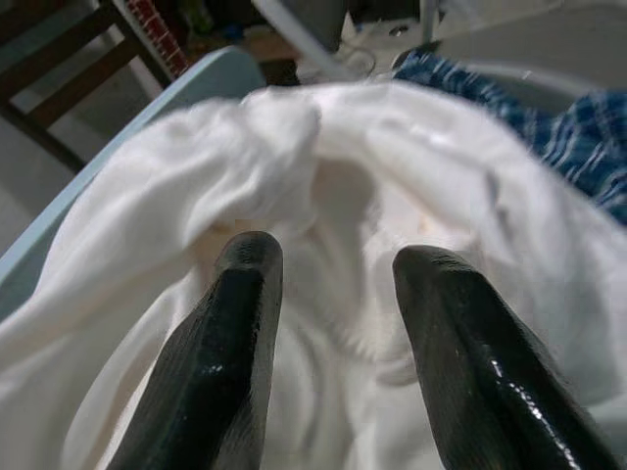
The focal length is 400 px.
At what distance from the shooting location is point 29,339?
0.124m

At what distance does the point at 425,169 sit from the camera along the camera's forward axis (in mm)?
144

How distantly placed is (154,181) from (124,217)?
0.016 meters

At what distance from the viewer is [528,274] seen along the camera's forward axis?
11.9 cm

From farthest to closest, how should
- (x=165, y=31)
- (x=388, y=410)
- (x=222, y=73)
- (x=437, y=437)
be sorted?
1. (x=165, y=31)
2. (x=222, y=73)
3. (x=388, y=410)
4. (x=437, y=437)

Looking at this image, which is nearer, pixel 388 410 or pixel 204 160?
pixel 388 410

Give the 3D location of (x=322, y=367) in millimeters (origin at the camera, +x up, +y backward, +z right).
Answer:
(-40, -118, 4)

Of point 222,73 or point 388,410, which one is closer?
point 388,410

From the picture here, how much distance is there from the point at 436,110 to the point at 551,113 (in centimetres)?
13.2

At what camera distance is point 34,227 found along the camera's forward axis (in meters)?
0.290

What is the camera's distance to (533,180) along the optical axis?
141mm

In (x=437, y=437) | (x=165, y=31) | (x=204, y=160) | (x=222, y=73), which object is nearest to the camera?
(x=437, y=437)

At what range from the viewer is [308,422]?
110 mm

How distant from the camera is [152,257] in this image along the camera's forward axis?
0.427ft

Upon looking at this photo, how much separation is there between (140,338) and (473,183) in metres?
0.122

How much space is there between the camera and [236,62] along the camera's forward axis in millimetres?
429

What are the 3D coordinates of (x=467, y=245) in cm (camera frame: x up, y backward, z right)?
(-0.4, -12.3, 5.0)

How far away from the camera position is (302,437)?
10.8 cm

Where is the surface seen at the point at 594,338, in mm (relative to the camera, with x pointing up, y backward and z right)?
(-32, -116, 86)

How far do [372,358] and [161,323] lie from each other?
6.7 centimetres

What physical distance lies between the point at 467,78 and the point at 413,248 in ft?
0.846
